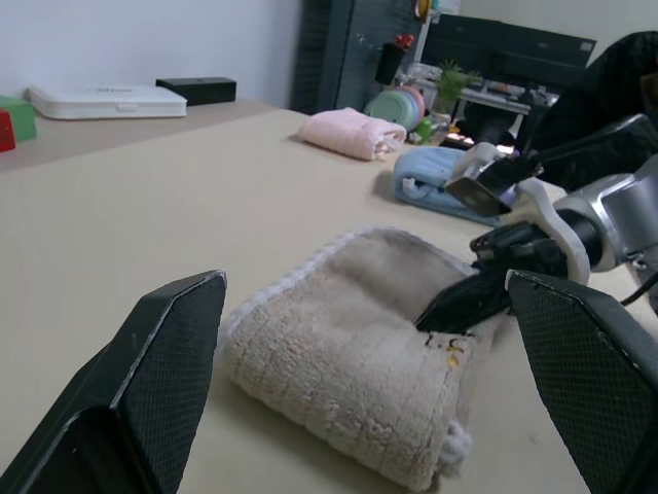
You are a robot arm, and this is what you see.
> Compute the depth of the towel at pixel (x=350, y=350) in camera coordinates.
0.19 m
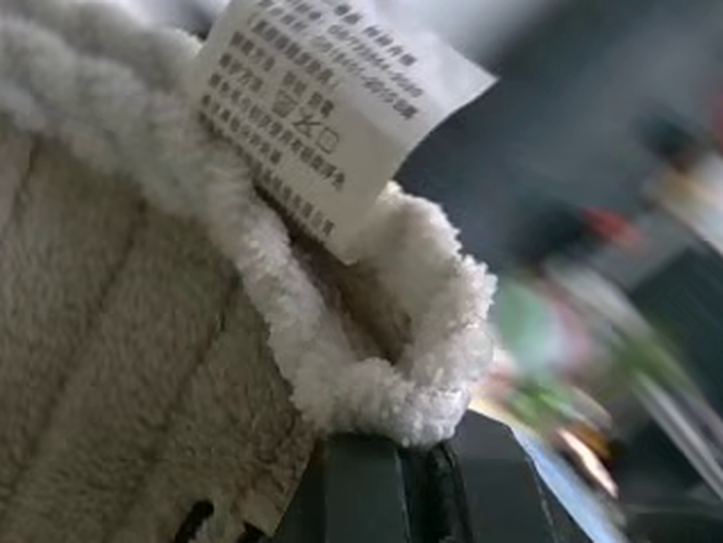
> Compute the depth of the white tag at pixel (x=333, y=87) in camera coordinates.
0.09 m
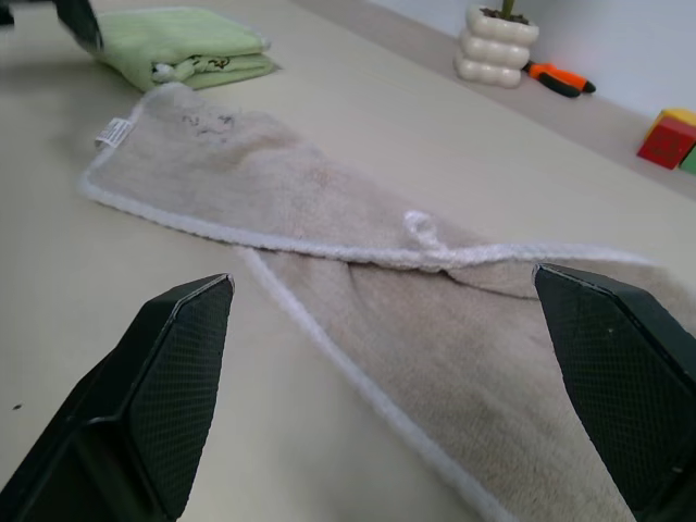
> Compute the depth of the spot at pixel (x=552, y=77) in camera coordinates.
0.60 m
